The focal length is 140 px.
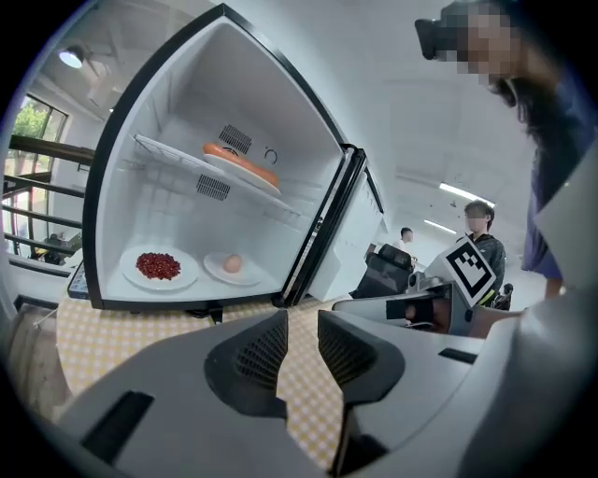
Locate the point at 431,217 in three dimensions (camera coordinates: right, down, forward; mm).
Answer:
(4645, -860, 3927)

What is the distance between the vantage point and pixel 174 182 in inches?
10.21

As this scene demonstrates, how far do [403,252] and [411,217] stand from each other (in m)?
4.578

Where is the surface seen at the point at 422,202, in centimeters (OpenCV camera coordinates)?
(402.6, -129.1, 370.9)

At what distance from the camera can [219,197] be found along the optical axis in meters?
0.360

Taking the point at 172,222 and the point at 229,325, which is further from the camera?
the point at 172,222

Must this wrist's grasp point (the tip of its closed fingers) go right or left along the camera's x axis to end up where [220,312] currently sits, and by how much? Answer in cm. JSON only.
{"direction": "left", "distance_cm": 16.8}

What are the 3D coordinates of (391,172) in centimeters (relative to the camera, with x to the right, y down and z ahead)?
(238.0, -180.2, 308.9)

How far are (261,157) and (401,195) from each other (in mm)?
5290

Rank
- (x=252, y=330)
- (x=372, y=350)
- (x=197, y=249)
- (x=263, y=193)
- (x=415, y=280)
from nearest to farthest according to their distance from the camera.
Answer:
(x=372, y=350) < (x=252, y=330) < (x=415, y=280) < (x=263, y=193) < (x=197, y=249)

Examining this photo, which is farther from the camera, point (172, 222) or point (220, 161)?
point (172, 222)

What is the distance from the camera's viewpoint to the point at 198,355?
44 mm

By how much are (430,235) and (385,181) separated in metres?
3.057

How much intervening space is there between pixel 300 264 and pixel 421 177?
4.397 meters

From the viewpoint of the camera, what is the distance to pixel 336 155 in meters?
0.336

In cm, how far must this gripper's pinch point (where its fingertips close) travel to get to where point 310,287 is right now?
28.9

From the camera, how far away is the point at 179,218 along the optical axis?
0.987 feet

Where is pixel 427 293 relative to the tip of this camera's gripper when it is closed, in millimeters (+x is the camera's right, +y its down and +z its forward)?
(122, 1, 1)

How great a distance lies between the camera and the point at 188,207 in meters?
0.308

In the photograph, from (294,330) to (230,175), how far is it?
14.22 inches

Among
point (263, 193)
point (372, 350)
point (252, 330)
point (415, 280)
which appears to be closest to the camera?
point (372, 350)

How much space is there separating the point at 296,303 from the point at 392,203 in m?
5.147

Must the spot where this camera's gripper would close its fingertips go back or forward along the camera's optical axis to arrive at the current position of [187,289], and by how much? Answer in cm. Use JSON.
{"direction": "forward", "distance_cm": 9.9}

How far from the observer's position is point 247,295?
0.976 ft

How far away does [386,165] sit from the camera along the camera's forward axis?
8.778 ft

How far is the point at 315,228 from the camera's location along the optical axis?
36.1cm

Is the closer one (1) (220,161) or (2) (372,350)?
(2) (372,350)
